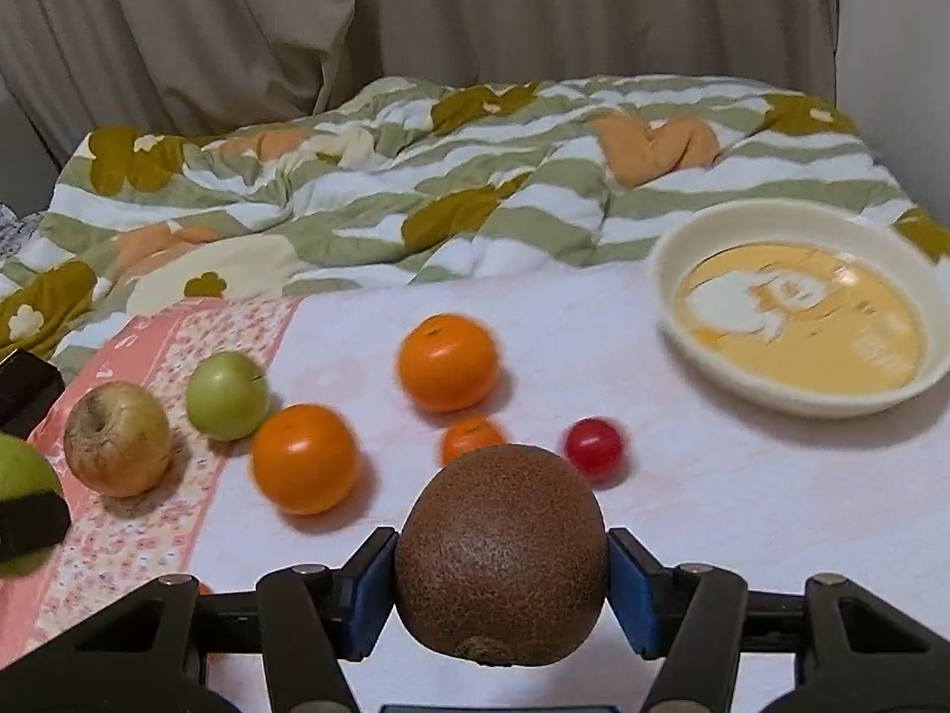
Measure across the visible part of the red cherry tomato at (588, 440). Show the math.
Physical size ≈ 3.0 cm
Edge pixels: (573, 425), (618, 470)
Size in the image = √((618 − 573)² + (470 − 425)²) = 64 px
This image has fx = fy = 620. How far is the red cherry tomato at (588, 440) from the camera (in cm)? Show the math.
Depth = focal length × physical size ÷ size in the image = 620 × 3.0 ÷ 64 = 29.1 cm
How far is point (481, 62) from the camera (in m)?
1.36
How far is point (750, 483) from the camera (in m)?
0.28
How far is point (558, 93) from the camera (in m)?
1.12
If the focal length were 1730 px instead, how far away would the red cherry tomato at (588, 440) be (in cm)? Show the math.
Depth = focal length × physical size ÷ size in the image = 1730 × 3.0 ÷ 64 = 81.1 cm
